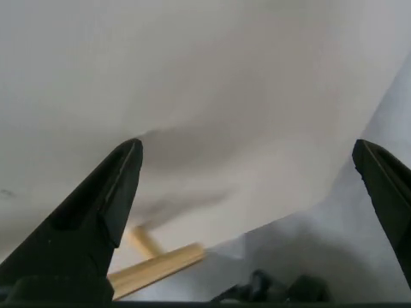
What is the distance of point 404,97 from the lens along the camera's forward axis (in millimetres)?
559

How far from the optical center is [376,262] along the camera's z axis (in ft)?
1.884

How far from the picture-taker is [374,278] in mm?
576

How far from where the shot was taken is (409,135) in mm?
548

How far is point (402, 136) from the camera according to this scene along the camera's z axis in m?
0.557

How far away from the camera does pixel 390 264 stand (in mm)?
560
